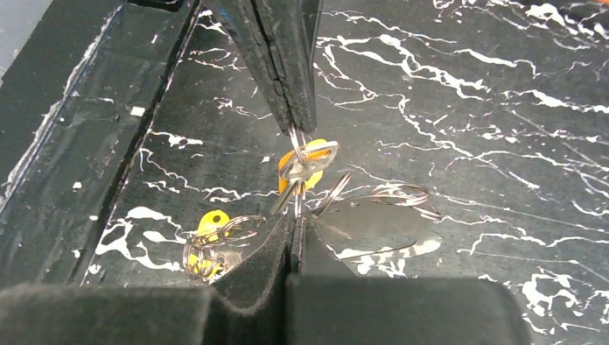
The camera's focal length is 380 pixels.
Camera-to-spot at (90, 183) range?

11.3 inches

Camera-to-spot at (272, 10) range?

4.2 inches

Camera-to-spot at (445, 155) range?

12.6 inches

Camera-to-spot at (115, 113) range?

12.3 inches

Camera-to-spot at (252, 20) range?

4.4 inches

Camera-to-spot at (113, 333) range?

1.2 inches

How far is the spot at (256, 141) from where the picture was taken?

12.2 inches

